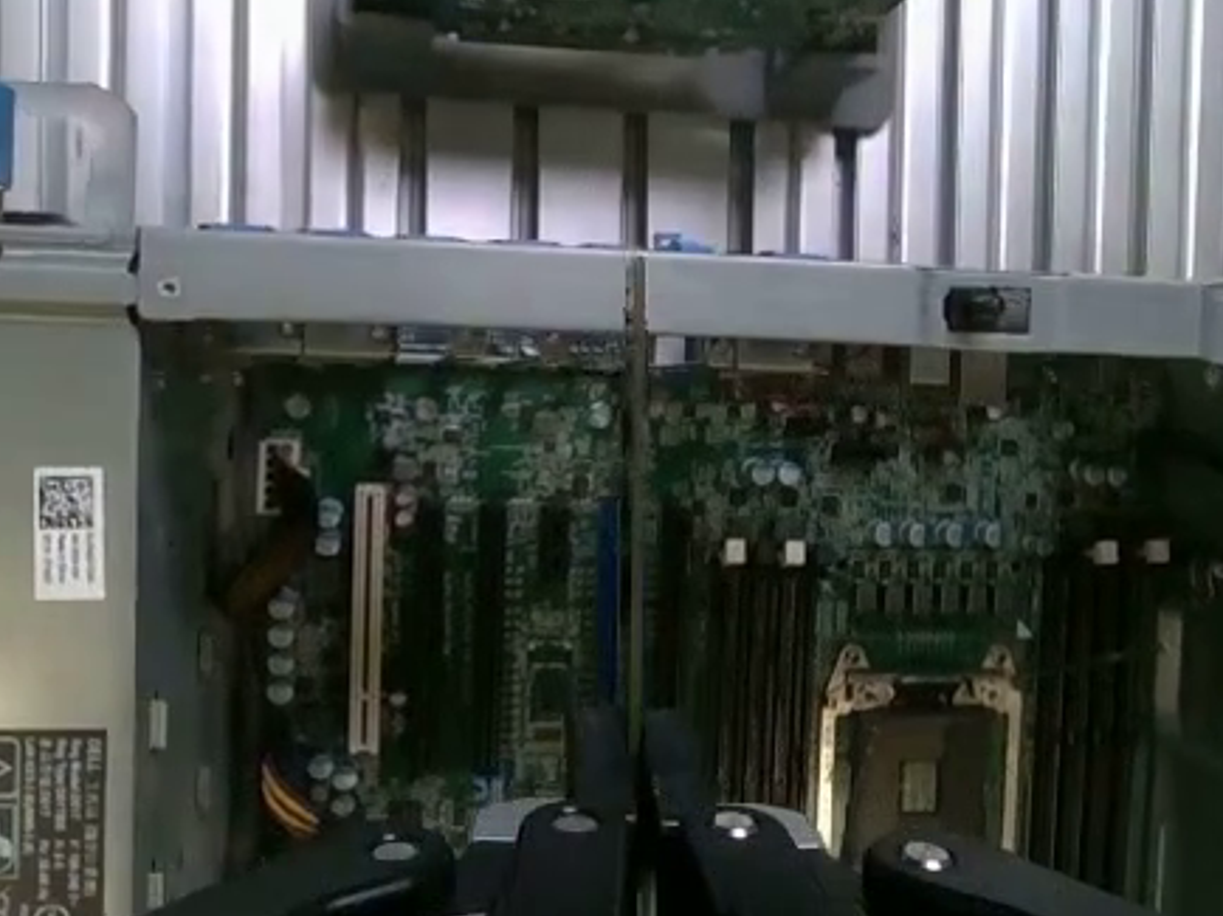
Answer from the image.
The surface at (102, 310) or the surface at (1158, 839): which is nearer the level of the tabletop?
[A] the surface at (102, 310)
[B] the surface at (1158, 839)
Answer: B
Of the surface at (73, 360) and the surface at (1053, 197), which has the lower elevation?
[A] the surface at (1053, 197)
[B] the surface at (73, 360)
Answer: A
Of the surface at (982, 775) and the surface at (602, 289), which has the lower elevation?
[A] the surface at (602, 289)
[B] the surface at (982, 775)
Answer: B
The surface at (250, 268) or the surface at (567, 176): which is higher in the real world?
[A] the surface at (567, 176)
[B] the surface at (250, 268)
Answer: B
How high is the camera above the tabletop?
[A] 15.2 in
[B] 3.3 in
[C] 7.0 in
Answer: A
